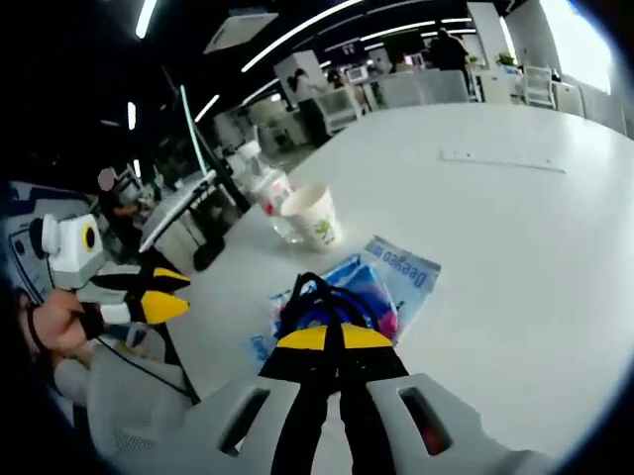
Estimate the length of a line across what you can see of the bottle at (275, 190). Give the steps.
Actual size ≈ 5.8 cm
Opposite edges: (256, 201), (290, 183)
Size in pixels = √((290 − 256)² + (201 − 183)²) = 38 px
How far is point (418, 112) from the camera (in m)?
0.708
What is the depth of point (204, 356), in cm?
23.1
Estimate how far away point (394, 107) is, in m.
0.887
